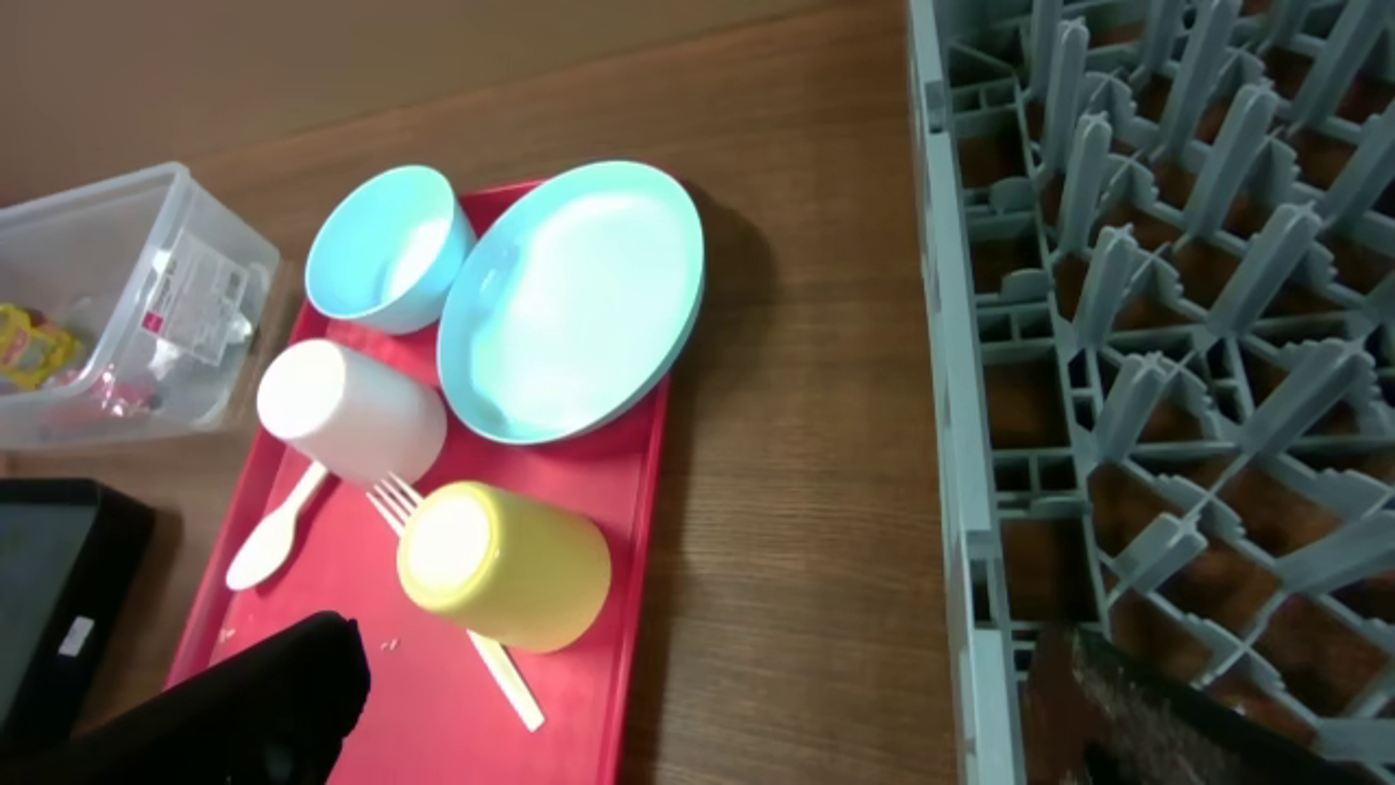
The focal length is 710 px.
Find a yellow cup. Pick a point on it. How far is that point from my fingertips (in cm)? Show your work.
Where the fingertips would meet: at (689, 650), depth ~ 9.5 cm
Yellow cup: at (502, 554), depth ~ 29.1 cm
Forward = object depth - fingertip depth = 29.1 - 9.5 = 19.6 cm
Right of the fingertips ~ -7.7 cm
Down from the fingertips ~ 3.3 cm
Straight-line distance = sqrt(forward**2 + right**2 + down**2) = sqrt(19.6**2 + (-7.7)**2 + 3.3**2) = 21.3 cm
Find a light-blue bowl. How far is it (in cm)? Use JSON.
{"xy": [395, 240], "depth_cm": 50.3}
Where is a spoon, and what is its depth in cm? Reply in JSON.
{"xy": [264, 552], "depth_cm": 43.8}
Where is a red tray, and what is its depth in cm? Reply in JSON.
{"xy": [439, 733], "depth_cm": 35.5}
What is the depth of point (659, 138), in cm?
48.2
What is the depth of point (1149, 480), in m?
0.278
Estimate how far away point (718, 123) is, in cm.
46.9
